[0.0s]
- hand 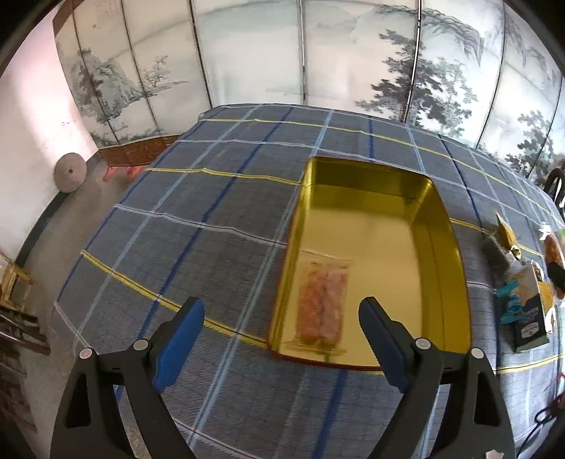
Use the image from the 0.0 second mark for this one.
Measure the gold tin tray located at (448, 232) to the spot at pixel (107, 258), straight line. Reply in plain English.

About 0.452 metres apart.

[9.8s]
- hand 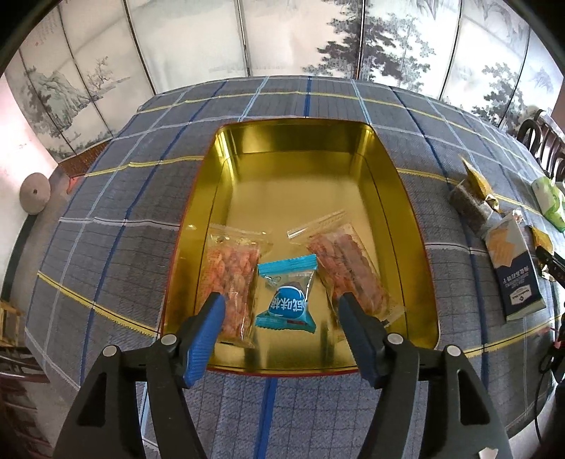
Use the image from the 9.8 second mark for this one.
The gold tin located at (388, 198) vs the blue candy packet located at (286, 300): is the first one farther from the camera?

Yes.

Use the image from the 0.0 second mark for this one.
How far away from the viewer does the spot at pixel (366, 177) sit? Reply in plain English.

That's 0.272 metres.

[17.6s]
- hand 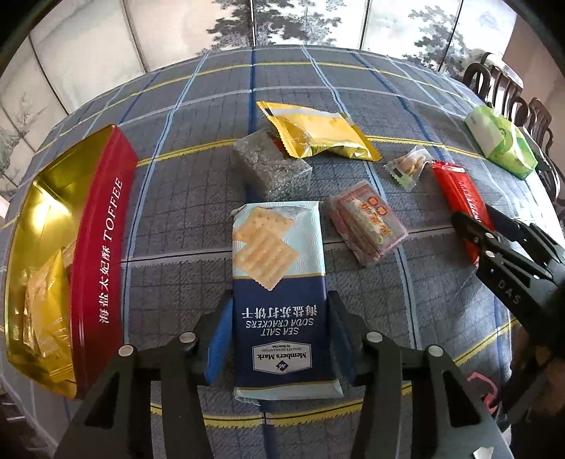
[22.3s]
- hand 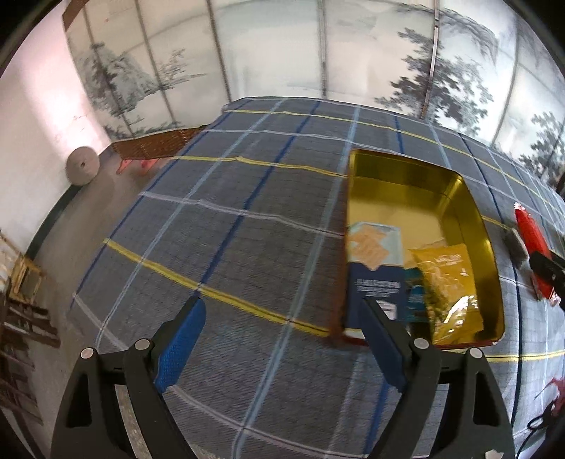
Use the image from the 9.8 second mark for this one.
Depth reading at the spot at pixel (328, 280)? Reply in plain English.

It's roughly 0.155 metres from the lens.

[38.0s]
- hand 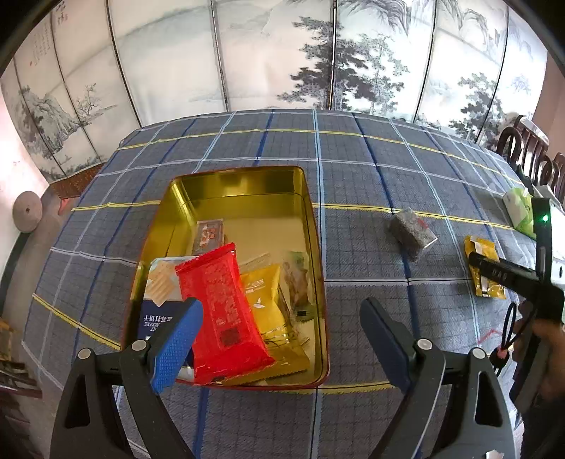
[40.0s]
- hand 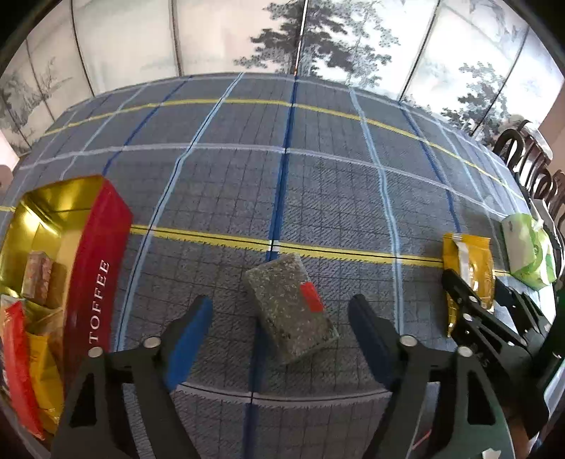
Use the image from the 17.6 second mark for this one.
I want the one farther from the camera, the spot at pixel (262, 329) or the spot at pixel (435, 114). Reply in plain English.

My answer is the spot at pixel (435, 114).

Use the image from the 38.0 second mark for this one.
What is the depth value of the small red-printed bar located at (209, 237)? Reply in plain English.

0.230 metres or so.

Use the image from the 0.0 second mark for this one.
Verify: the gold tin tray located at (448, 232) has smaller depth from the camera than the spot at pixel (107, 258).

Yes.

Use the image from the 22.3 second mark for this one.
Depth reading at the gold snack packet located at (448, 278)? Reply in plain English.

Its depth is about 0.150 metres.

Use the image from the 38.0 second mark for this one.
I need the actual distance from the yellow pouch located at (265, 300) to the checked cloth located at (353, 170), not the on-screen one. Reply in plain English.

Around 0.266 metres.

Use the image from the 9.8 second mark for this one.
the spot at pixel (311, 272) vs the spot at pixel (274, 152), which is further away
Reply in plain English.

The spot at pixel (274, 152), it's more distant.

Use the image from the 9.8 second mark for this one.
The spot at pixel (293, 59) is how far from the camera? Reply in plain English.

Somewhere near 0.705 metres.

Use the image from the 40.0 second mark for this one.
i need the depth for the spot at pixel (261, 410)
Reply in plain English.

Estimated at 0.107 metres.

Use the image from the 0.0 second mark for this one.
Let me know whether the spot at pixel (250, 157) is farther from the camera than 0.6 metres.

No.

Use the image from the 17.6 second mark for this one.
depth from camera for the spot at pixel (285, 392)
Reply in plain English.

Close to 0.091 metres.

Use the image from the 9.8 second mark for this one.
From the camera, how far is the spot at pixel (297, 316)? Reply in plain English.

0.143 metres.

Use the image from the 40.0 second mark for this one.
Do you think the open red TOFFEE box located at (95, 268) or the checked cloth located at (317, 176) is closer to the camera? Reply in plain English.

The open red TOFFEE box is closest.

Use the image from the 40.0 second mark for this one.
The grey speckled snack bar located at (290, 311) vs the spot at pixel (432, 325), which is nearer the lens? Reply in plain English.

The grey speckled snack bar located at (290, 311) is closer.

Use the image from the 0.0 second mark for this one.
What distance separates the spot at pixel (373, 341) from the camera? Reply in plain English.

About 0.085 metres.

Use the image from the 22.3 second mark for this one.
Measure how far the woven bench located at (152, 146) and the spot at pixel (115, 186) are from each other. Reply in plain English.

About 0.583 metres, straight-line.

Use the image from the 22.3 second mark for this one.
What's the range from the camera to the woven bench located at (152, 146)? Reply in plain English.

I'd estimate 1.410 metres.

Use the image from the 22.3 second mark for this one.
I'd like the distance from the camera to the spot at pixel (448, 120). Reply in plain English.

0.692 metres from the camera.

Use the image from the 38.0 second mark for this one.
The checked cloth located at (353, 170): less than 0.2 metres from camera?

No.

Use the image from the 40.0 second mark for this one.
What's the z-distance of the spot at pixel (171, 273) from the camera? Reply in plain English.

Roughly 0.144 metres.

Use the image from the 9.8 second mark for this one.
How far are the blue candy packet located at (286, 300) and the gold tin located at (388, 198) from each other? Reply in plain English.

~0.136 metres

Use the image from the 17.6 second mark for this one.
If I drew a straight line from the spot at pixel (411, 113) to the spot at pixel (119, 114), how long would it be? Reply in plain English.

~0.452 metres

